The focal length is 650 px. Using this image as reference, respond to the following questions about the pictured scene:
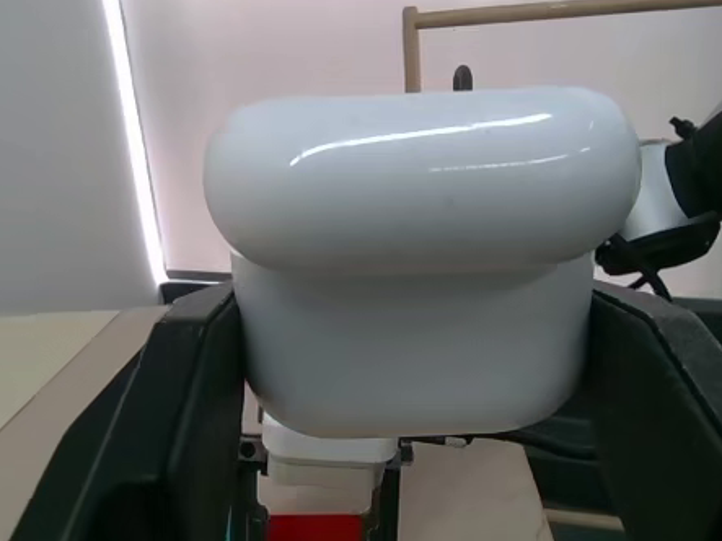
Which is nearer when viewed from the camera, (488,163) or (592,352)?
(488,163)

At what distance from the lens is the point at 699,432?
2.52 inches

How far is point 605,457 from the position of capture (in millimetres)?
85

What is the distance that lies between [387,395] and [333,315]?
15 millimetres

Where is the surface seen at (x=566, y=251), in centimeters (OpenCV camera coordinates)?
(2.5, -0.2, 7.7)

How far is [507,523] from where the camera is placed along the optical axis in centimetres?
35.2

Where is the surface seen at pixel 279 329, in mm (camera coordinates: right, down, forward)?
(-11, 8, 88)

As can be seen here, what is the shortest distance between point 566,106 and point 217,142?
0.04 meters

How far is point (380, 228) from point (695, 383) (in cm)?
3.7

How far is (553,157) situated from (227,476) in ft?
0.18

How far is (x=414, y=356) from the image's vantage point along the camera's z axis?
88 mm

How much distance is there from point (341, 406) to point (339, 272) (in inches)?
0.91

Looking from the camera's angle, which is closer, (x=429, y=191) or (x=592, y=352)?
(x=429, y=191)

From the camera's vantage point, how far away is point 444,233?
0.239ft

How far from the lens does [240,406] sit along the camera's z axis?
0.09 m

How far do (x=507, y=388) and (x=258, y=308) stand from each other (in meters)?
0.04

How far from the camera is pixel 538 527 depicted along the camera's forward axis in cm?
34.8

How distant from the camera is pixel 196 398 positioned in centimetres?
6.9

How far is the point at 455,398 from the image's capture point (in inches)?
3.53

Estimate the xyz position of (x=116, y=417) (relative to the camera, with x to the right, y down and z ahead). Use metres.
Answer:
(-0.025, 0.015, 0.065)

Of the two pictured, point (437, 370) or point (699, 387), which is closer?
point (699, 387)
